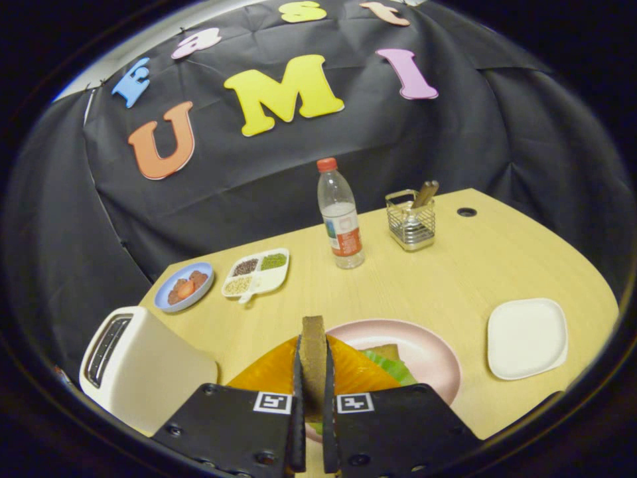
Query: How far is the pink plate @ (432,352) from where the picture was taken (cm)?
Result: About 18.8 centimetres.
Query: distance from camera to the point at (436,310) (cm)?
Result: About 25.4 centimetres.
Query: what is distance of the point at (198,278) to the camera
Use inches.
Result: About 18.1 inches.
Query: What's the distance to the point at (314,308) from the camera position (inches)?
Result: About 12.8 inches.
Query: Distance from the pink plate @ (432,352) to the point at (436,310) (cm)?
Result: About 8.2 centimetres.
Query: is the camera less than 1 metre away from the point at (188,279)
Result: Yes.
